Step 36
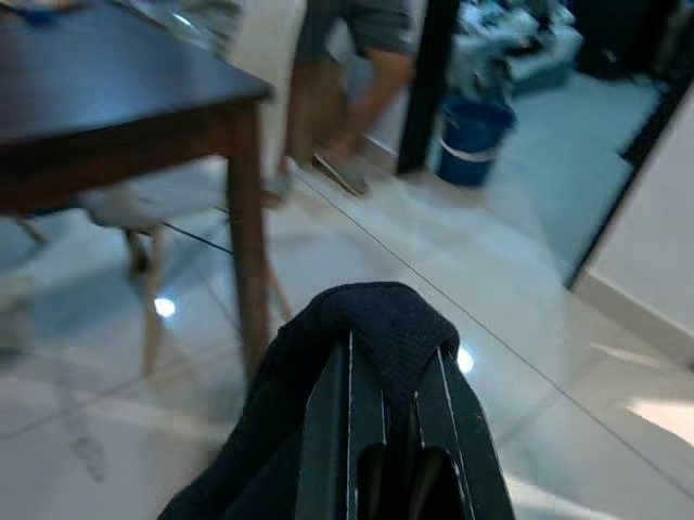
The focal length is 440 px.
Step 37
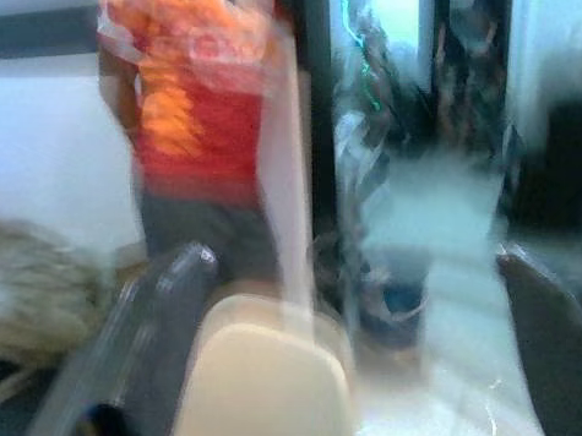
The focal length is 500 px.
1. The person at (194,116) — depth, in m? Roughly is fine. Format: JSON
{"answer_m": 1.07}
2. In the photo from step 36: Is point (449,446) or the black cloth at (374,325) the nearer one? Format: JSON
{"answer": "point (449,446)"}
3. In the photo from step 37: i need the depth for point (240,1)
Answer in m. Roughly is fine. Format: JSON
{"answer_m": 1.12}
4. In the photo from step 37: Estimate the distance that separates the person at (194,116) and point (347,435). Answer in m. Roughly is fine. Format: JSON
{"answer_m": 0.72}
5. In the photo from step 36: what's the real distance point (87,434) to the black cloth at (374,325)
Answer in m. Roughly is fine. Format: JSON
{"answer_m": 1.00}
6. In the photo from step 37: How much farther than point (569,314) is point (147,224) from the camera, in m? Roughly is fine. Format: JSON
{"answer_m": 1.03}
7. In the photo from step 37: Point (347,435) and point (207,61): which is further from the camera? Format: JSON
{"answer": "point (207,61)"}
